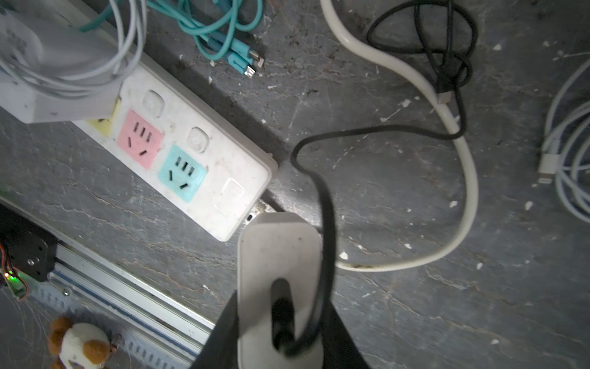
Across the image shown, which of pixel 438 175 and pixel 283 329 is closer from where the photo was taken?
pixel 283 329

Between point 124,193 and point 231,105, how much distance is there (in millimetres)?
152

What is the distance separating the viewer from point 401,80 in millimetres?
150

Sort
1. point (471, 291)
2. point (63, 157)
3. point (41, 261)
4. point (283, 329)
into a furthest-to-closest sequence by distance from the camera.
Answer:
point (41, 261) → point (63, 157) → point (471, 291) → point (283, 329)

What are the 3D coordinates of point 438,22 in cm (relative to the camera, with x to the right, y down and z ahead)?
(10.5, -10.1, 13.8)

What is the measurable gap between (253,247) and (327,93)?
130 mm

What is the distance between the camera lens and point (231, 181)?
16.1cm

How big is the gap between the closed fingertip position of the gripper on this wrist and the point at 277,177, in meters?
0.107

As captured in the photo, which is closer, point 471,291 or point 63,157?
point 471,291

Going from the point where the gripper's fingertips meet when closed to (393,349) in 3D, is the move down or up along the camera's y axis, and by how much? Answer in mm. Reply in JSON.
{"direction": "down", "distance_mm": 110}

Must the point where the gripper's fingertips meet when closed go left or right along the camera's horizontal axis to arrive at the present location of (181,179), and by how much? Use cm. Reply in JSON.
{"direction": "left", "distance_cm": 8.1}

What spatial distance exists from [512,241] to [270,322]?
0.210m

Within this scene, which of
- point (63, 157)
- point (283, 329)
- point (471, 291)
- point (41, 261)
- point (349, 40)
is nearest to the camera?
point (283, 329)

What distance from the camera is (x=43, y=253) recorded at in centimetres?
25.6

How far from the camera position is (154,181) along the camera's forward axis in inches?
6.85

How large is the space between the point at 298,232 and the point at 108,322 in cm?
35.0

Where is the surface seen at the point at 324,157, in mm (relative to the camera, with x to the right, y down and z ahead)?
(36, -20, 174)

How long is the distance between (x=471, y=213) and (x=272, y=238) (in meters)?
0.164

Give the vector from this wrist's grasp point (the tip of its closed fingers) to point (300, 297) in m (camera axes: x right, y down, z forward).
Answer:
(0.008, -0.011, -0.017)

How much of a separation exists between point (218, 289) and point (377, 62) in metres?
0.251

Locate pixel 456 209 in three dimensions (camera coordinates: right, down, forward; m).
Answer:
(0.141, 0.020, 0.167)

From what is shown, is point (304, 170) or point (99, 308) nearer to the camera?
point (304, 170)

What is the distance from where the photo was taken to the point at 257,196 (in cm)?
16.2

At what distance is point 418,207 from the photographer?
17.2 centimetres

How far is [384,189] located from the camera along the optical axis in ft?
0.566

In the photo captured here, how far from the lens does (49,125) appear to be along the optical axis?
0.708ft

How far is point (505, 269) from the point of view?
17.2 cm
